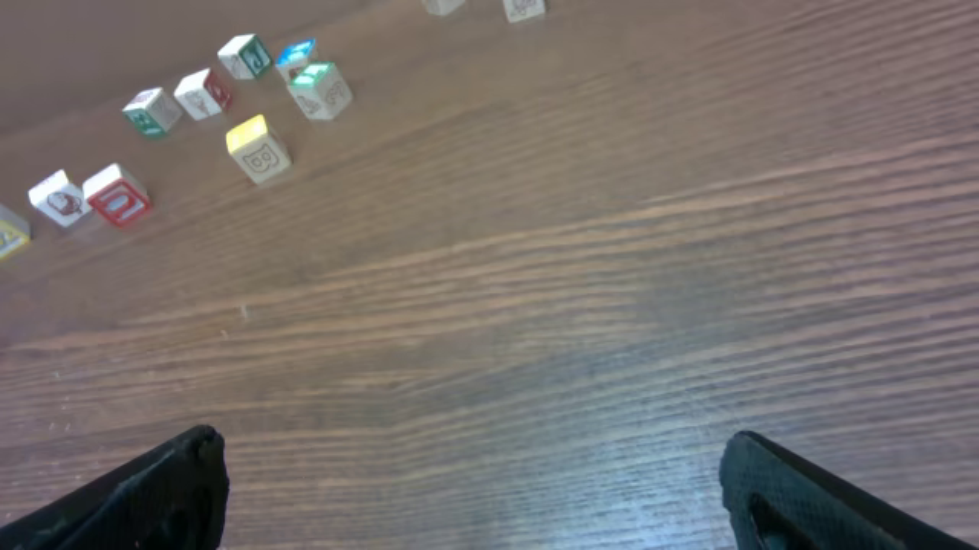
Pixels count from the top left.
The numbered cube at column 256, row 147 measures 32 mm across.
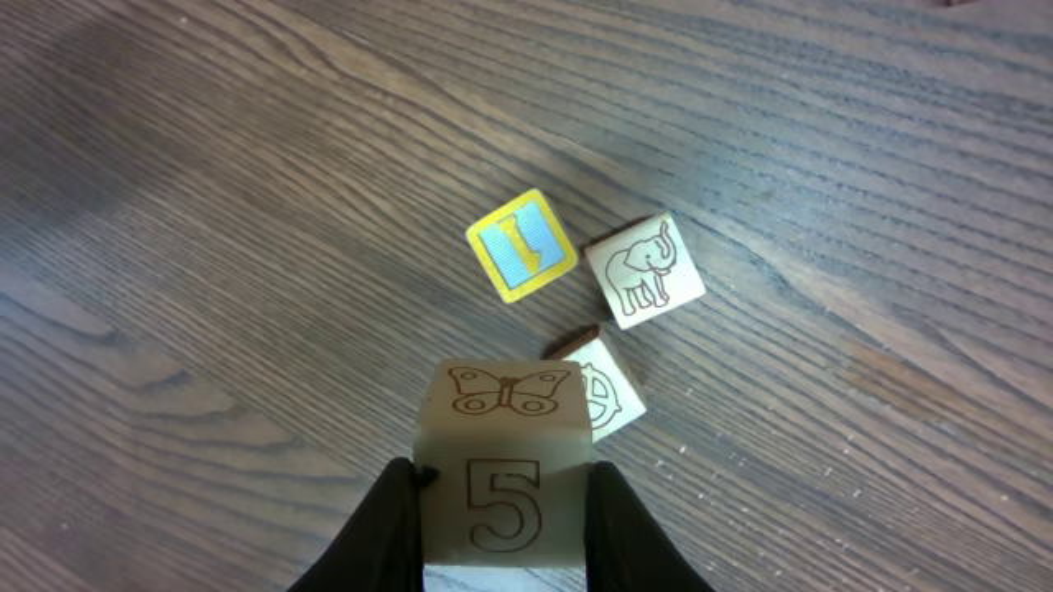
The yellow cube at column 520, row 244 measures 29 mm across.
